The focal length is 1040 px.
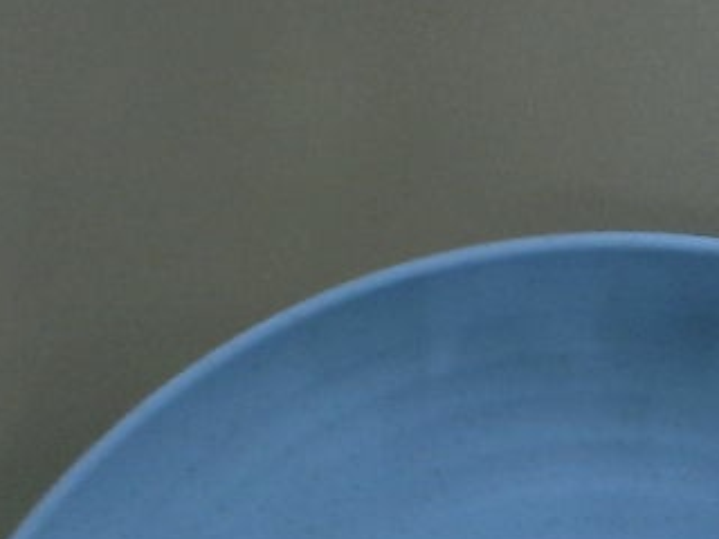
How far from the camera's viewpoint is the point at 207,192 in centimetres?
20.2

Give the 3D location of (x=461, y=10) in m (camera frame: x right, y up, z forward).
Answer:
(0.020, 0.050, 0.199)

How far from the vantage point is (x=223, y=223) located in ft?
0.657

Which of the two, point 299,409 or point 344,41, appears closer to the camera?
point 299,409

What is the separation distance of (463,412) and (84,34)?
0.109m

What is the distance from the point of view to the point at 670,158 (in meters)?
0.186

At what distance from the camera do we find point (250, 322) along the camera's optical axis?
0.196 metres

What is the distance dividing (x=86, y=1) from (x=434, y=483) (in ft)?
0.392

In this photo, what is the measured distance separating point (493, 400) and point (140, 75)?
0.096 meters

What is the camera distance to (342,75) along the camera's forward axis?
0.660 ft

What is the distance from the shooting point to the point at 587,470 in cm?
17.5

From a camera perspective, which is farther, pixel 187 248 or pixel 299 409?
pixel 187 248

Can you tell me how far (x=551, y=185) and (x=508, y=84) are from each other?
2.2 cm

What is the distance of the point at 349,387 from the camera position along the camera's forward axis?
0.170 m

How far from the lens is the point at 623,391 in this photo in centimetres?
17.1

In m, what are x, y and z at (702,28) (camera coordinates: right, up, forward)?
(0.064, 0.045, 0.189)

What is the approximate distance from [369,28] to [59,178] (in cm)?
6.7

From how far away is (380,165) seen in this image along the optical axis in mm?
196

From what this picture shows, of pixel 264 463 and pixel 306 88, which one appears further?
pixel 306 88

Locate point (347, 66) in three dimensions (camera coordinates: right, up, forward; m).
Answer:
(-0.002, 0.040, 0.201)
